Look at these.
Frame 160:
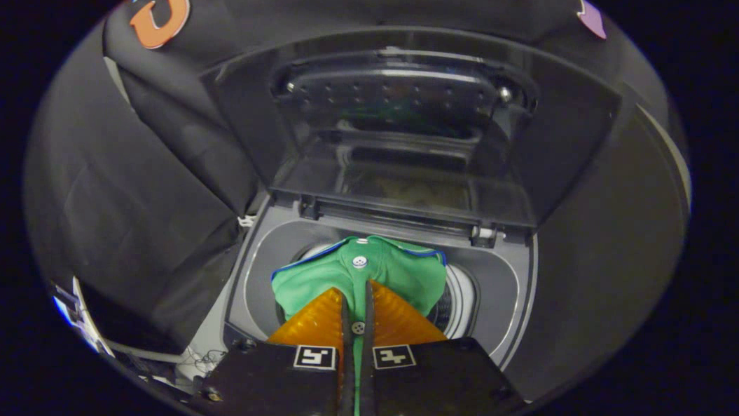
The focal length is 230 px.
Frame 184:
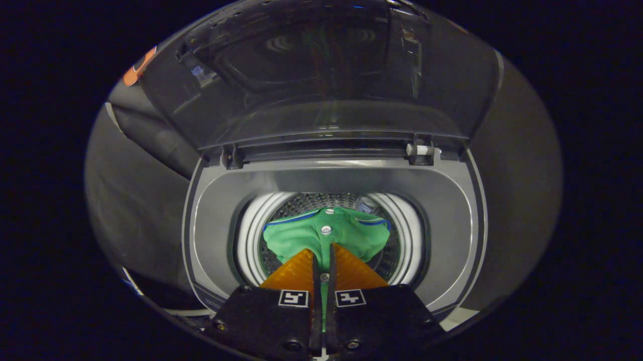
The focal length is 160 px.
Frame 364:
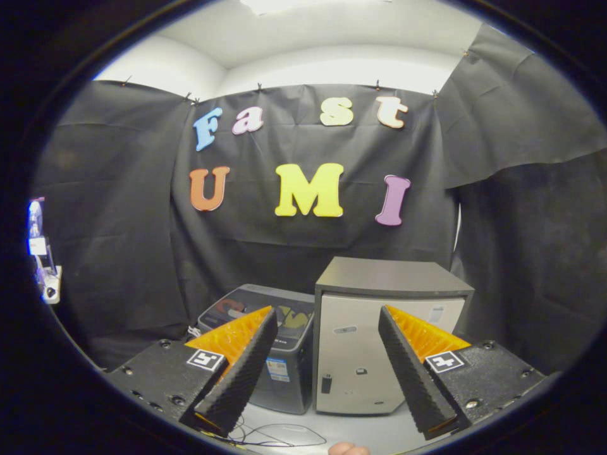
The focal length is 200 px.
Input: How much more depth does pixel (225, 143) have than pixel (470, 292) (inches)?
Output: 32.0 inches
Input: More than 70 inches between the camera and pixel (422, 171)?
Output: No
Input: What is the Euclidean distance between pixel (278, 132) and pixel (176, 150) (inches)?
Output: 32.7 inches
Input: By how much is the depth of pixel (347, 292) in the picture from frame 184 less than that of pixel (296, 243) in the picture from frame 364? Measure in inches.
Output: 39.7 inches
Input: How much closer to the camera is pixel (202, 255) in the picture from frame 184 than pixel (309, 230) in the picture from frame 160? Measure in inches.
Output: 5.3 inches
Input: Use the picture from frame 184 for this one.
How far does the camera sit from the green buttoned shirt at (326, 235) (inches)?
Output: 5.5 inches
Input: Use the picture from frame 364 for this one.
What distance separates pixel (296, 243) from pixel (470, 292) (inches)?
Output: 33.8 inches
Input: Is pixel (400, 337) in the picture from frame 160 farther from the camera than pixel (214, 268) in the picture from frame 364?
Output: No
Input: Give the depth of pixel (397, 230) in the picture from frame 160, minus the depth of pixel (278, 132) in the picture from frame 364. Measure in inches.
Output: -31.9 inches
